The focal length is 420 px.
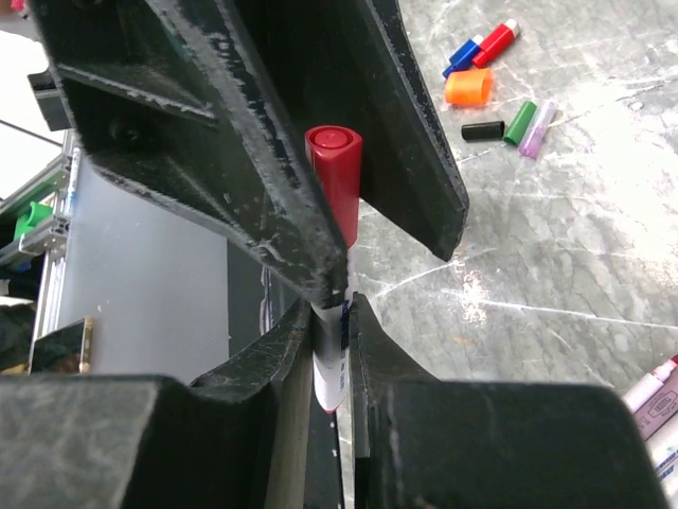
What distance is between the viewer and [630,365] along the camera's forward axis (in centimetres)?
23.5

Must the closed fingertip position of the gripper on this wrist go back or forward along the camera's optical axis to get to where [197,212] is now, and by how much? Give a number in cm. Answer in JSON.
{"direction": "back", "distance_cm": 5.9}

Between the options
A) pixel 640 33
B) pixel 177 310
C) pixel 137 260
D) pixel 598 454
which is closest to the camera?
pixel 598 454

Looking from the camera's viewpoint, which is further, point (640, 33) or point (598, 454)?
point (640, 33)

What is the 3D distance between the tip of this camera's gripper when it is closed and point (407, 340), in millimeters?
178

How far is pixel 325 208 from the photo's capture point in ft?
0.220

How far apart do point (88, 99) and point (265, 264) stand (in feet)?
0.203

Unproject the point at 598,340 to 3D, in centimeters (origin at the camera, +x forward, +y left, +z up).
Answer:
(24.7, -15.0, -5.3)

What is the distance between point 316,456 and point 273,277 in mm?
162

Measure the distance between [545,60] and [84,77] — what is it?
31.6 cm

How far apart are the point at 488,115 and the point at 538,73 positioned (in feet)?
0.146

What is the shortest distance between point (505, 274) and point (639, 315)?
7.9 centimetres

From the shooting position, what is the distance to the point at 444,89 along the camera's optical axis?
0.350m

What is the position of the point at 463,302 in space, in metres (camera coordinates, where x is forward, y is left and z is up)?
(0.297, -0.083, -0.036)

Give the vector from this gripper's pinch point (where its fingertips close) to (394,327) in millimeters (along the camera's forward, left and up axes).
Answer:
(173, -42, -39)

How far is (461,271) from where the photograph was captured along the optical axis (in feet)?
0.996

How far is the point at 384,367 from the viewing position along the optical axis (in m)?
0.083

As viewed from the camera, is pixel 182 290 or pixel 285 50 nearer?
pixel 285 50

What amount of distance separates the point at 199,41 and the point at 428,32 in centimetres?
36.1

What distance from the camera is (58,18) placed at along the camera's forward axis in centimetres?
8.7

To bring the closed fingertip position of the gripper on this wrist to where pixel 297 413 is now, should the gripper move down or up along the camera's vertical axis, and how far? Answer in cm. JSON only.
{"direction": "down", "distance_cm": 1.8}

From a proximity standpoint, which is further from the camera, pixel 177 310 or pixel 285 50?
pixel 177 310

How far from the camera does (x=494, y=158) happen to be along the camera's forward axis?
31.1 centimetres

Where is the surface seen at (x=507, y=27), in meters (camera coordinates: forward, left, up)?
(0.317, -0.124, 0.173)

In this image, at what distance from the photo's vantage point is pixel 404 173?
3.34 inches

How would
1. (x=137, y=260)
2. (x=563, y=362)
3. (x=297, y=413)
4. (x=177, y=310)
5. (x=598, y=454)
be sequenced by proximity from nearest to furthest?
(x=598, y=454) → (x=297, y=413) → (x=563, y=362) → (x=177, y=310) → (x=137, y=260)

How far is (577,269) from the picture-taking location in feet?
0.859
